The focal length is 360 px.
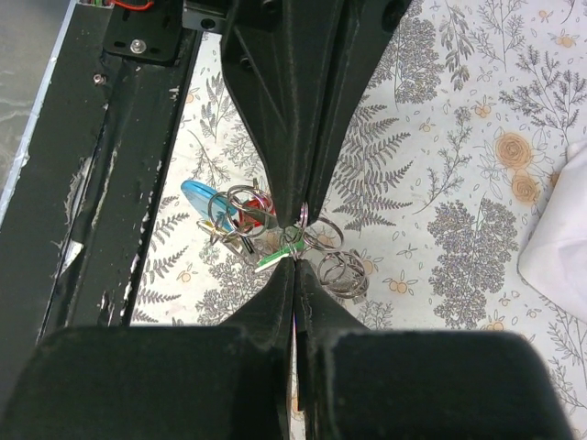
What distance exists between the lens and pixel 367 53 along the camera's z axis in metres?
0.12

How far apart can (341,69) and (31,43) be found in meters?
0.38

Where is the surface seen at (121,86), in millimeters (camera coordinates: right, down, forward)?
(-169, -132, 342)

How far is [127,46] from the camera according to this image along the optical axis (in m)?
0.35

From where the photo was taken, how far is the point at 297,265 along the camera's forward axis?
0.14 m

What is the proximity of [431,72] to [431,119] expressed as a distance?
0.178ft

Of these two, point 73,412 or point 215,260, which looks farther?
point 215,260

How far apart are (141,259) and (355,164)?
0.702ft

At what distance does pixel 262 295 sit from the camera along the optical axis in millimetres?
103

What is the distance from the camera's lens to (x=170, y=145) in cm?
33.6

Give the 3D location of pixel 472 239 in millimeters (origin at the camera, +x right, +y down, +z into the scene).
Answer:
(167, 15, 339)

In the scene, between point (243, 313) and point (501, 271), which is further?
point (501, 271)

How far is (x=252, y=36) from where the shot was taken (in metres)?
0.14

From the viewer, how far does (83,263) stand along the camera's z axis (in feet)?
1.01

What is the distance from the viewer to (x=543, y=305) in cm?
33.0

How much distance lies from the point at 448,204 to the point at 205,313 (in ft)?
0.81

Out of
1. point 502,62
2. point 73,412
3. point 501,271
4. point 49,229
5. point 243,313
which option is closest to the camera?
point 73,412
